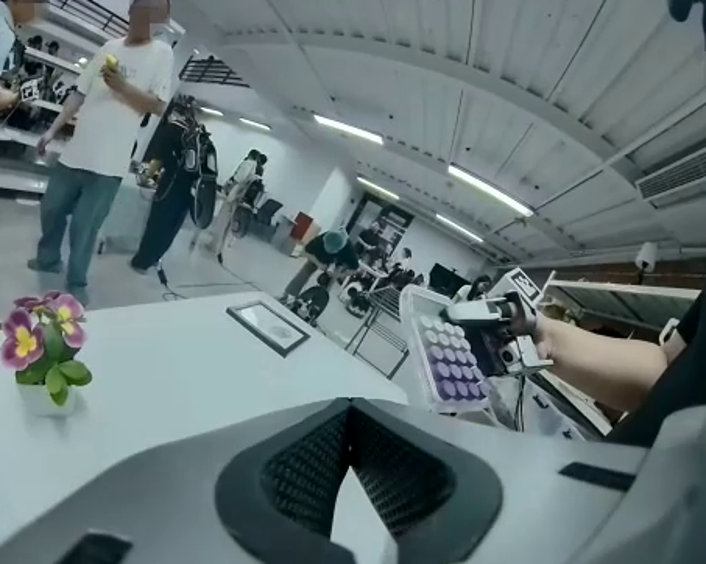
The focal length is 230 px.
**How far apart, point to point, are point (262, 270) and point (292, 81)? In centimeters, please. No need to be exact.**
Approximately 324 centimeters.

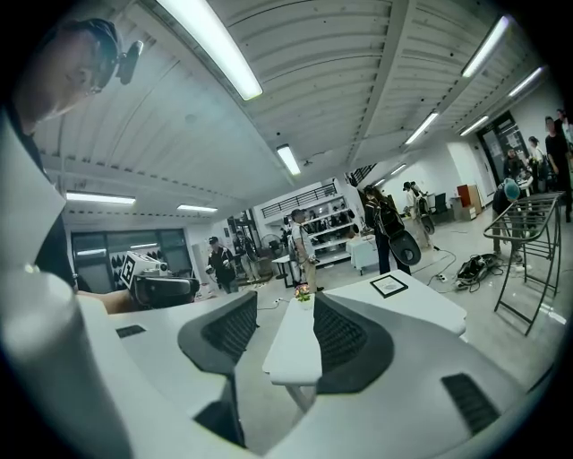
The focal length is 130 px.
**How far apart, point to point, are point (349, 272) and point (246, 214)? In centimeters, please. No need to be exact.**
Approximately 403 centimeters.

